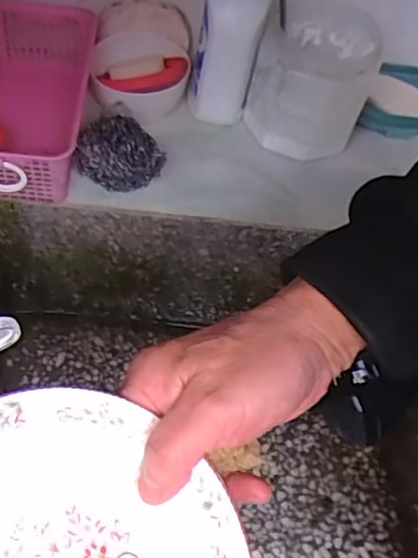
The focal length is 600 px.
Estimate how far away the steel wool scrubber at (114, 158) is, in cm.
50.2
